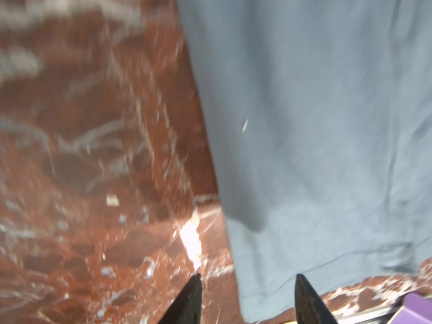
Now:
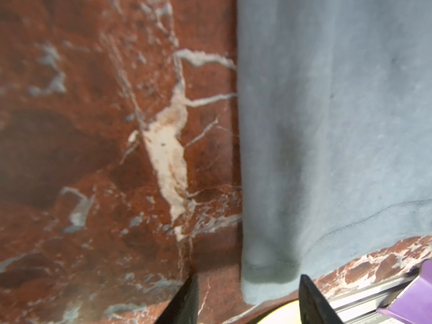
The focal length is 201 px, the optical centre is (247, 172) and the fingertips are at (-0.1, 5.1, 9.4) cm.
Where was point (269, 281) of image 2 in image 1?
[257, 306]
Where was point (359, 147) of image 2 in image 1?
[300, 226]
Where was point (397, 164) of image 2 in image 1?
[336, 229]
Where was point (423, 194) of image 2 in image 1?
[367, 246]
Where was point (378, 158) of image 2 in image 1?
[319, 228]
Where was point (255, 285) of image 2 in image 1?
[249, 309]
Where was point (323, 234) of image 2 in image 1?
[290, 276]
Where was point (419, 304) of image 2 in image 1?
out of view
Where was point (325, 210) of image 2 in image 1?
[287, 261]
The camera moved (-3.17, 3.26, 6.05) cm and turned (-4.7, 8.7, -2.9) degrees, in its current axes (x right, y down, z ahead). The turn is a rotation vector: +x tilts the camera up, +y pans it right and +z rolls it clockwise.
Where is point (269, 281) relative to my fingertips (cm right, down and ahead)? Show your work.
Same point in image 1: (257, 306)
Lens distortion: small
Corrected for the turn = (257, 306) rotated by (4.7, -8.7, 2.9) degrees = (221, 284)
Shift in x = 221 - 269 = -48 px
Pixels from centre = 221 - 247 = -26 px
Depth = (focal length * move right - pixels from centre * move ahead) / shift = (201 * (-3.17) - (-26) * 6.05) / (-48) = (-637.17 - (-157.3)) / (-48) = -479.87 / (-48) = 10.0 cm
Right of the camera: about 1.1 cm
Down from the camera: about 5.1 cm
Offset = (right, down, depth) - fingertips = (1.1, 5.1, 10.0) - (-0.1, 5.1, 9.4) = (1.2, 0.0, 0.6) cm
Between the fingers? maybe
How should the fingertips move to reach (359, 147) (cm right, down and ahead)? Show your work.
Same point in image 1: (300, 226)
Lens distortion: small
Corrected for the turn = (300, 226) rotated by (4.7, -8.7, 2.9) degrees = (265, 209)
Shift in x = 265 - 359 = -94 px
Pixels from centre = 265 - 247 = 18 px
Depth = (focal length * move right - pixels from centre * move ahead) / shift = (201 * (-3.17) - 18 * 6.05) / (-94) = (-637.17 - 108.9) / (-94) = -746.07 / (-94) = 7.9 cm
Right of the camera = (x - centre x) * depth / focal length = (359 - 247) * 7.9 / 201 = 4.4 cm
Down from the camera = (y - centre y) * depth / focal length = (147 - 172) * 7.9 / 201 = -1.0 cm
Offset = (right, down, depth) - fingertips = (4.4, -1.0, 7.9) - (-0.1, 5.1, 9.4) = (4.5, -6.1, -1.5) cm
Between the fingers? no
